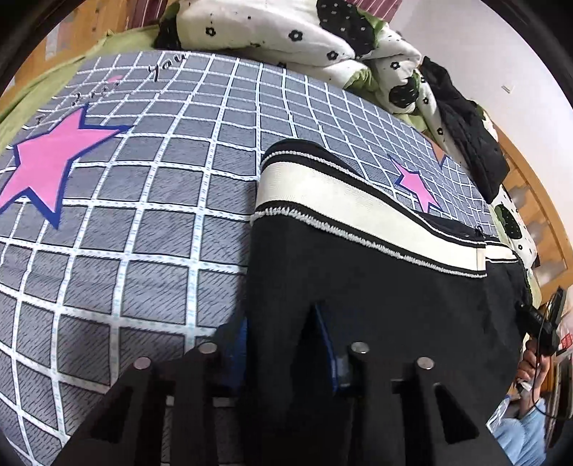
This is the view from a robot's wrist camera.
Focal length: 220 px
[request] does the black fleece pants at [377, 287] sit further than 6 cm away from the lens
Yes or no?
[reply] yes
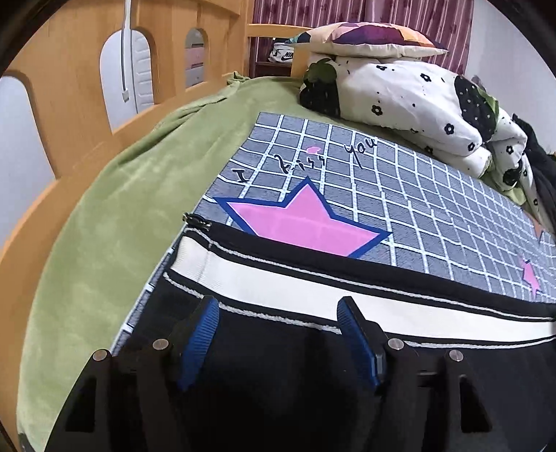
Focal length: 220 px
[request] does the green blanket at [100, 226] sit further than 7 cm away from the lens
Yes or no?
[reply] yes
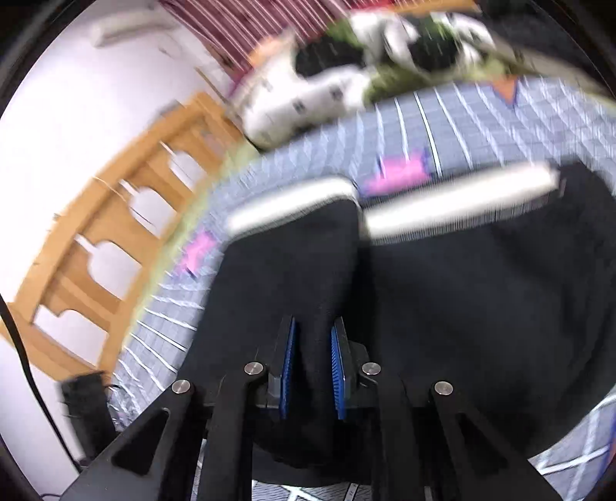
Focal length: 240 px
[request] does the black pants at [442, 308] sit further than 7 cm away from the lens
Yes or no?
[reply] yes
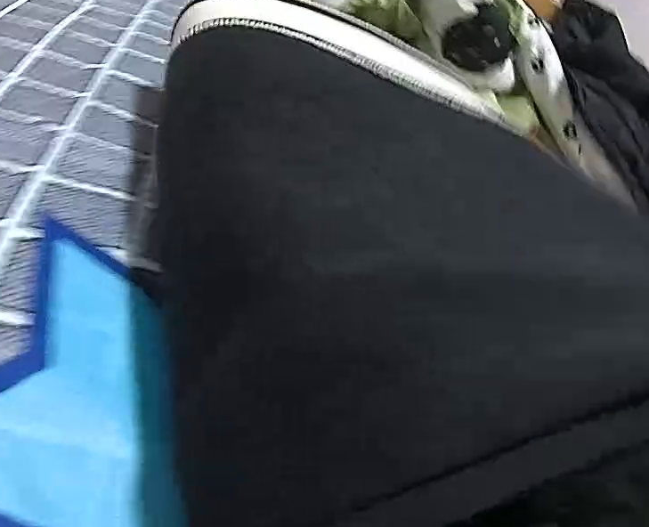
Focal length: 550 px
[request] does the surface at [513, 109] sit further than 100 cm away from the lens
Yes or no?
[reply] no
